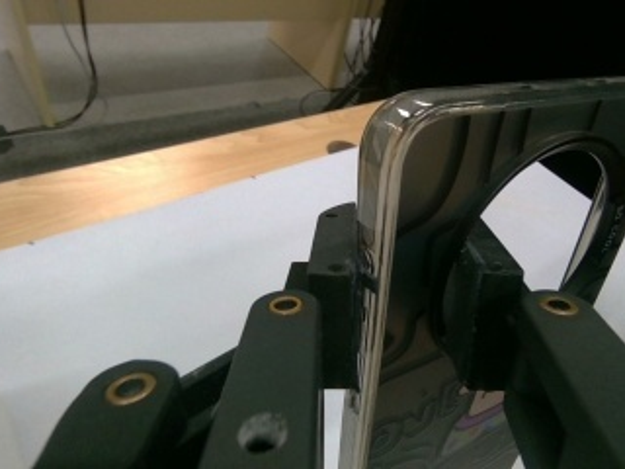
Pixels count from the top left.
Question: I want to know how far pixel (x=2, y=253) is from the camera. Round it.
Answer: 35 cm.

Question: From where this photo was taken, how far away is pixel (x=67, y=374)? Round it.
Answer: 29 cm.

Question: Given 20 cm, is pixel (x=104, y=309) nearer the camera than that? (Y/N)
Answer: N.

